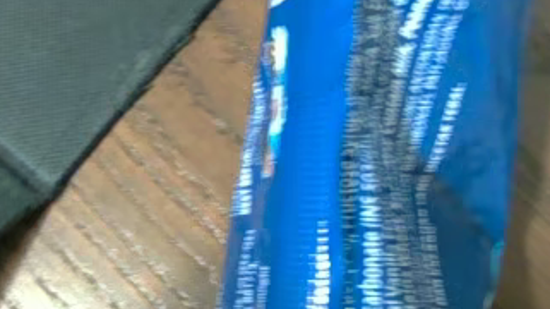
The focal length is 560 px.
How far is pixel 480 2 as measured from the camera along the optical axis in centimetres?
8.3

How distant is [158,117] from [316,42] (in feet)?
0.18

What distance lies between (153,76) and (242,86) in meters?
0.02

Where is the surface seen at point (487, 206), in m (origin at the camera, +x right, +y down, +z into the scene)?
(0.034, 0.008, 0.086)

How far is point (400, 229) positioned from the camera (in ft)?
0.23

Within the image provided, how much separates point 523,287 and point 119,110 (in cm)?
8.9

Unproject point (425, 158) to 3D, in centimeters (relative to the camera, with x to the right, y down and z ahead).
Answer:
(2.1, 0.1, 7.7)

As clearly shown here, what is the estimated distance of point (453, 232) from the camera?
0.08 meters

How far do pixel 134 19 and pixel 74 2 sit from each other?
1.4 cm

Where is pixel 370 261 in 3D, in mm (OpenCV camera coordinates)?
(12, 13, 67)

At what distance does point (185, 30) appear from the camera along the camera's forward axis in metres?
0.12

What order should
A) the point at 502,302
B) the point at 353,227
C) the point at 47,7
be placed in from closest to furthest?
the point at 353,227 → the point at 502,302 → the point at 47,7

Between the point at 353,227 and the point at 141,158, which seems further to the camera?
the point at 141,158

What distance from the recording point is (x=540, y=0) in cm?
11.8

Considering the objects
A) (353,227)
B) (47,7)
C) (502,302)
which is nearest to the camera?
(353,227)

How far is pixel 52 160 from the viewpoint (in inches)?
4.61

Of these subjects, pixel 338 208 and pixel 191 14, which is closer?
pixel 338 208

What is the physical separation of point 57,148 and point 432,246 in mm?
80

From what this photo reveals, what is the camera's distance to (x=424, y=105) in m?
0.08

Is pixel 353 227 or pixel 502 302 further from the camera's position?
pixel 502 302

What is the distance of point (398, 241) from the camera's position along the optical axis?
0.229ft

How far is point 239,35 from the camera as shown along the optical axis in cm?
12.1
